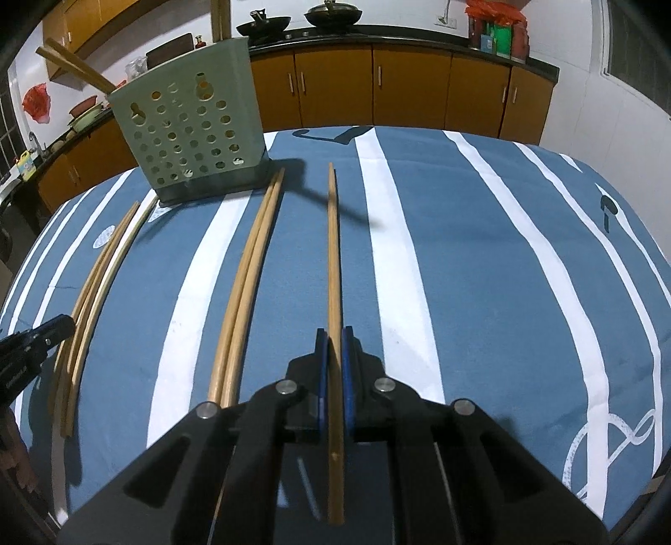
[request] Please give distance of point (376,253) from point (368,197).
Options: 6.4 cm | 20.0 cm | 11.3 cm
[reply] 6.4 cm
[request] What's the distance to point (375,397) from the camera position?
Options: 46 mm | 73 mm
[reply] 73 mm
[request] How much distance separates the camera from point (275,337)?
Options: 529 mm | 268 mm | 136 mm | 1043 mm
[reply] 136 mm
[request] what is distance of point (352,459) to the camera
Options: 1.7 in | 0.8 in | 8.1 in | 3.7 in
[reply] 3.7 in
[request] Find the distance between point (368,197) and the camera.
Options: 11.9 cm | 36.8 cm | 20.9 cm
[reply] 20.9 cm
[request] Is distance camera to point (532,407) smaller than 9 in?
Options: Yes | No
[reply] Yes
